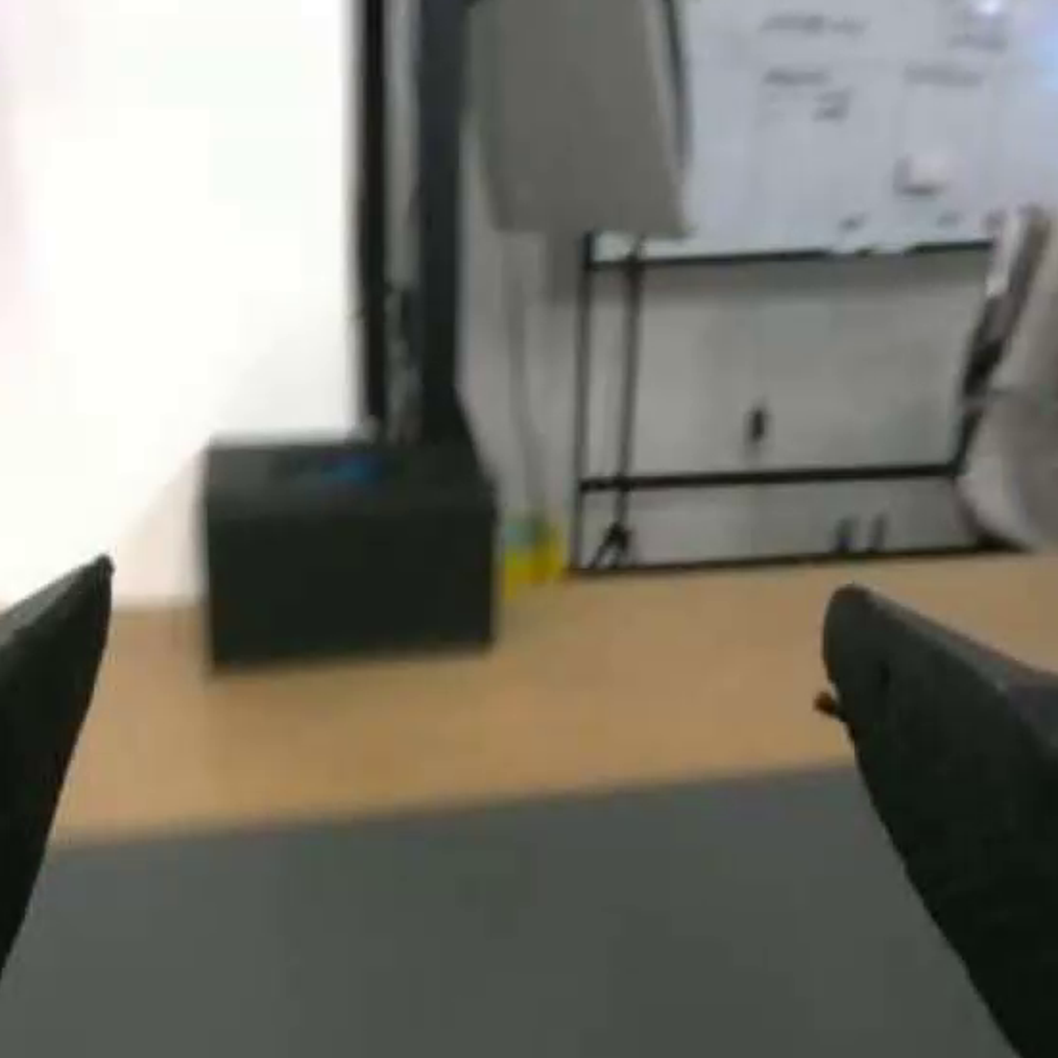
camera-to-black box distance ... 62.6 cm.
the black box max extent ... 19.3 cm.
